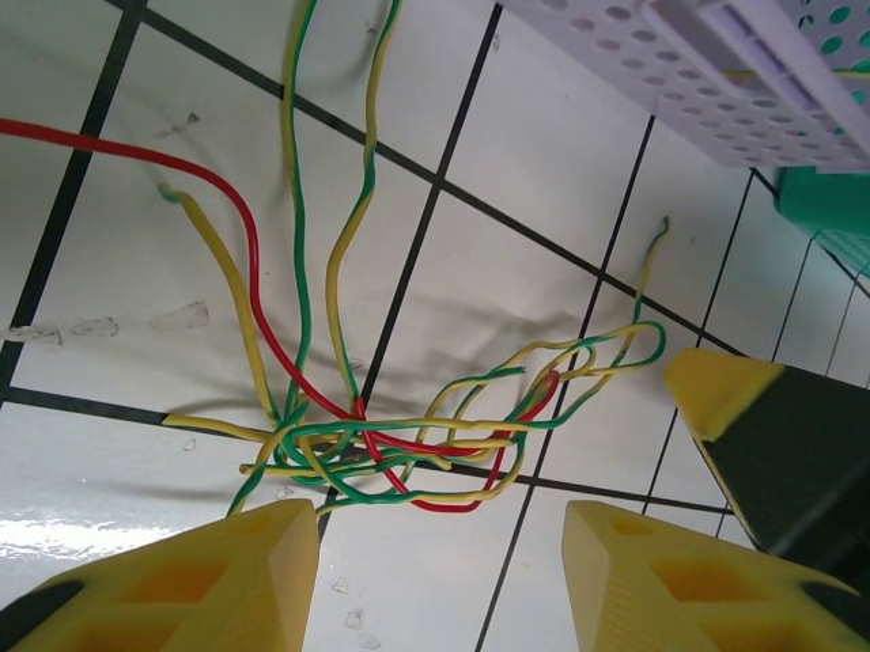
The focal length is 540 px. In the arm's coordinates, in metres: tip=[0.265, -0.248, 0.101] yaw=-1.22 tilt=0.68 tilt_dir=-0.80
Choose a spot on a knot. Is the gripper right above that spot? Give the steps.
Knot: at (409, 455)
Where the gripper would land: (264, 394)
Offset right in the image ≈ 0.045 m
Offset up in the image ≈ -0.028 m
Image right, in the arm's axes = (cos(yaw), sin(yaw)) = (cos(-1.22), sin(-1.22)) = (0.344, -0.939)
Image up, in the arm's axes = (-sin(yaw), cos(yaw)) = (0.939, 0.344)
Move = offset right · image right + offset up · image up = 0.045 · (0.344, -0.939) + (-0.028) · (0.939, 0.344) = (-0.011, -0.052) m
Goal = tip + move = (0.265, -0.248) + (-0.011, -0.052) = (0.254, -0.300) m
Distance to move = √((-0.011)² + (-0.052)²) = 0.053 m
Lined up (within 0.02 m)? 0.053 ≥ 0.02, so no
